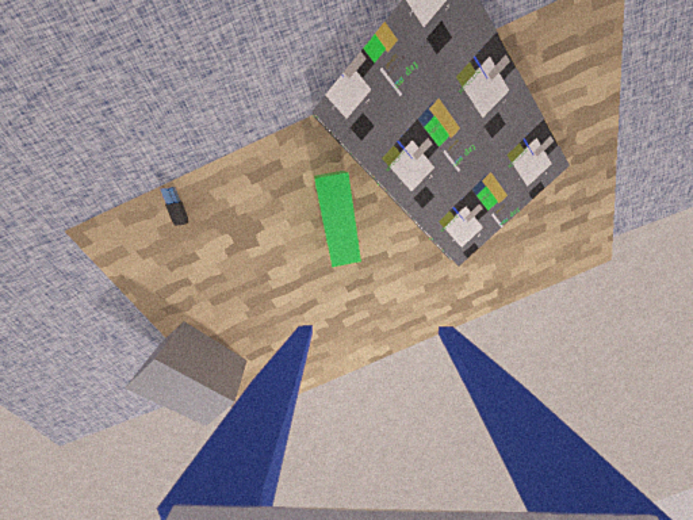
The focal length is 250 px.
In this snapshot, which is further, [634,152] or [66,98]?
[634,152]

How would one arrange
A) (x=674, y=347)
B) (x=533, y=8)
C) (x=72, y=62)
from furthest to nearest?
(x=674, y=347) → (x=533, y=8) → (x=72, y=62)

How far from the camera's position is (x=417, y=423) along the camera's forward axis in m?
1.699

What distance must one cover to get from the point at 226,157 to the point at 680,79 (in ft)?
1.720

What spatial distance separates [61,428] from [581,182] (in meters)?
0.792

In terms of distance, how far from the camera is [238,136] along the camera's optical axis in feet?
0.832

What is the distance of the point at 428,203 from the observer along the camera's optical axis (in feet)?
0.931

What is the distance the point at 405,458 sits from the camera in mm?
1835

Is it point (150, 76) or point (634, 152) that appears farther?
point (634, 152)

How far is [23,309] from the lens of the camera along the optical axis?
290 mm

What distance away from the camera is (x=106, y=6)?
206mm

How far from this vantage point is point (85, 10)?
0.205 m

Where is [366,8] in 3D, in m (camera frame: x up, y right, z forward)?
(0.230, 0.018, 0.229)

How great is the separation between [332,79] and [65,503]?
8.829ft

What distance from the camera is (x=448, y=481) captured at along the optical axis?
203.9 centimetres

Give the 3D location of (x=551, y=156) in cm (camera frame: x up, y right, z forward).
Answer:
(11.7, 23.1, 28.2)

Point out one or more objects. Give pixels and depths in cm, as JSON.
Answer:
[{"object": "block", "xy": [339, 217], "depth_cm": 25.8}, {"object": "book", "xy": [444, 123], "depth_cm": 25.4}, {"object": "plug", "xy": [175, 206], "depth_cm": 25.7}]

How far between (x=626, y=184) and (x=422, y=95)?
0.321 m
